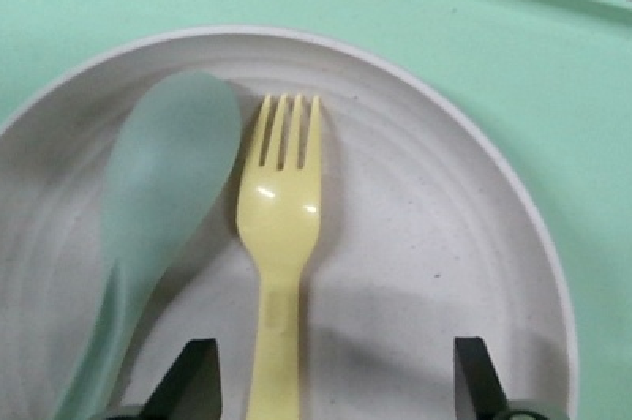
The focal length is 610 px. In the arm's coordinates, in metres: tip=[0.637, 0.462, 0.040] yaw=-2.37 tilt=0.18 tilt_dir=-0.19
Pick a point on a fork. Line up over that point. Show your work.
Fork: at (277, 283)
Spot straight below the gripper: (353, 329)
Offset right in the image ≈ -0.023 m
Offset up in the image ≈ 0.017 m
Image right, in the arm's axes = (cos(yaw), sin(yaw)) = (cos(-2.37), sin(-2.37)) = (-0.717, -0.697)
Image up, in the arm's axes = (-sin(yaw), cos(yaw)) = (0.697, -0.717)
Move = offset right × image right + offset up × image up = -0.023 × (-0.717, -0.697) + 0.017 × (0.697, -0.717) = (0.028, 0.004) m
Target = tip + move = (0.637, 0.462) + (0.028, 0.004) = (0.665, 0.466) m
Length of the move = √(0.028² + 0.004²) = 0.028 m
Already lined up (within 0.02 m)? 0.028 ≥ 0.02, so no
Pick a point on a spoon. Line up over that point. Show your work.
Spoon: at (152, 221)
Spot straight below the gripper: (353, 329)
Offset right in the image ≈ -0.056 m
Offset up in the image ≈ 0.038 m
Image right, in the arm's axes = (cos(yaw), sin(yaw)) = (cos(-2.37), sin(-2.37)) = (-0.717, -0.697)
Image up, in the arm's axes = (-sin(yaw), cos(yaw)) = (0.697, -0.717)
Move = offset right × image right + offset up × image up = -0.056 × (-0.717, -0.697) + 0.038 × (0.697, -0.717) = (0.067, 0.012) m
Target = tip + move = (0.637, 0.462) + (0.067, 0.012) = (0.704, 0.474) m
Length of the move = √(0.067² + 0.012²) = 0.068 m
Already lined up (within 0.02 m)? 0.068 ≥ 0.02, so no
